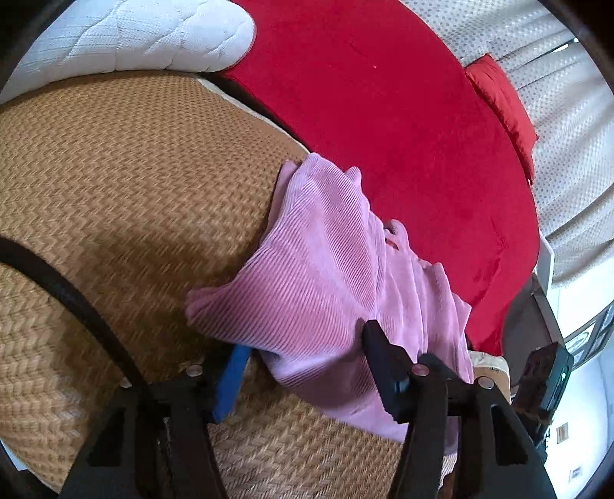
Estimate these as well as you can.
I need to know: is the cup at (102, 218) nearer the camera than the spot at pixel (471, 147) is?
I can't tell, because I don't see any cup.
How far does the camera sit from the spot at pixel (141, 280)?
10.7 cm
